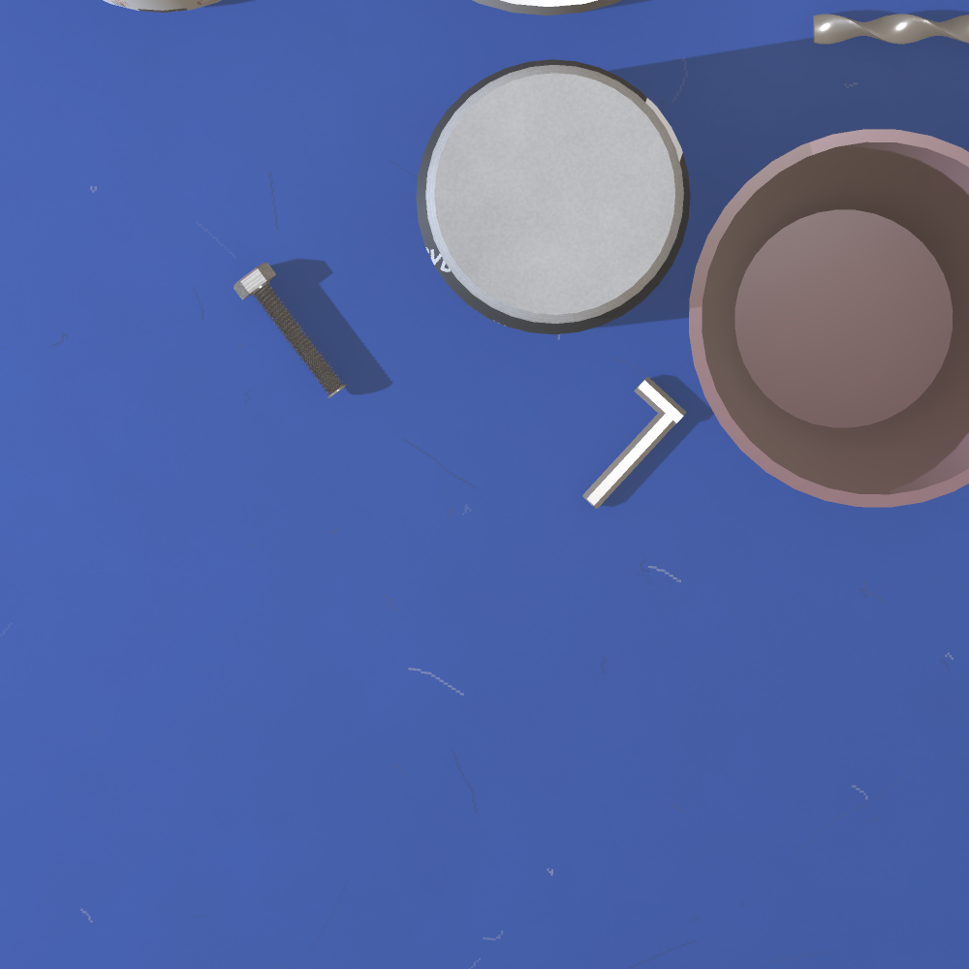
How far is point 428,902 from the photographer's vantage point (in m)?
0.882

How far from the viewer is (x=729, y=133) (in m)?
0.872

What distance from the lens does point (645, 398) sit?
872mm

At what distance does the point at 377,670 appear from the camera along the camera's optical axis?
2.883 feet

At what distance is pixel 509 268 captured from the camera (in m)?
0.779

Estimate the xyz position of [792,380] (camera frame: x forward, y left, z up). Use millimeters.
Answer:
(871, -78, 26)

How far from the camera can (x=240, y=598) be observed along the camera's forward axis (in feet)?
2.880

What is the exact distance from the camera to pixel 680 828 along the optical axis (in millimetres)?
881

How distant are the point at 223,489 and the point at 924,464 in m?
0.181

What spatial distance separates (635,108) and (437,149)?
0.150 feet

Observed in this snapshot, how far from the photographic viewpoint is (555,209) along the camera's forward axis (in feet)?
2.553

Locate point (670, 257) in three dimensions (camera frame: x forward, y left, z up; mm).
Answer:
(797, -43, 53)

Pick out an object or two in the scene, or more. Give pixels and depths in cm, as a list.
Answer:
- jar [552, 197]: 77.8 cm
- cup [843, 318]: 87.0 cm

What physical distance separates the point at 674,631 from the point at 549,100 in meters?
0.164

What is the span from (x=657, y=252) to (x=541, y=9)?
0.103 meters
